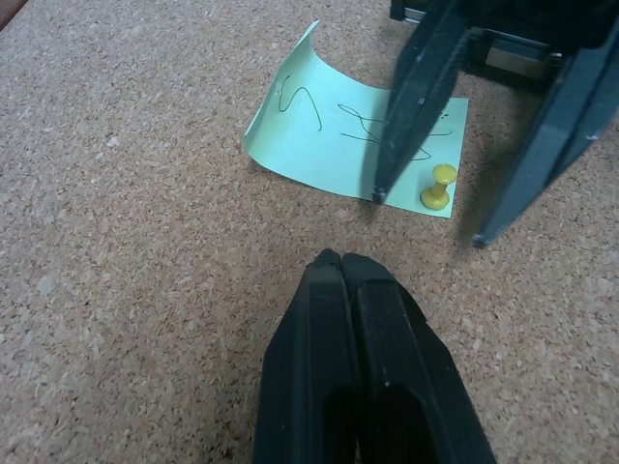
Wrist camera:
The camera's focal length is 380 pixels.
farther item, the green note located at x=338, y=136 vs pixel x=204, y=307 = green note located at x=338, y=136
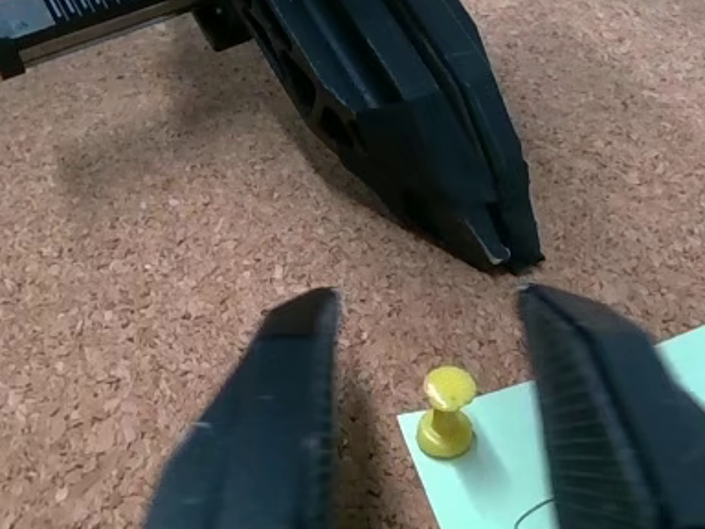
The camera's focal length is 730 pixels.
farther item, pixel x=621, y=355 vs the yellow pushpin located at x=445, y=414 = yellow pushpin located at x=445, y=414
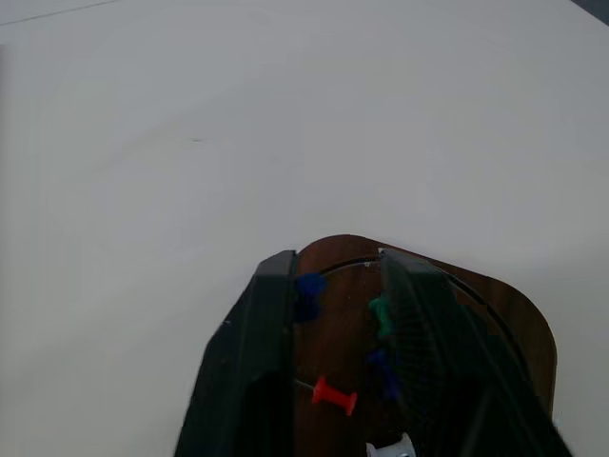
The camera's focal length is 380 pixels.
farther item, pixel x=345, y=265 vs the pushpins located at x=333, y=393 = pixel x=345, y=265
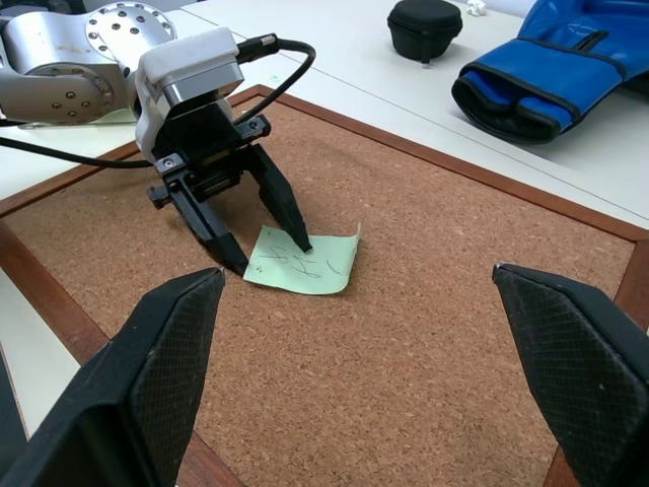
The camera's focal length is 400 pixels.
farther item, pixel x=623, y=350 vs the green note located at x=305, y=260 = green note located at x=305, y=260
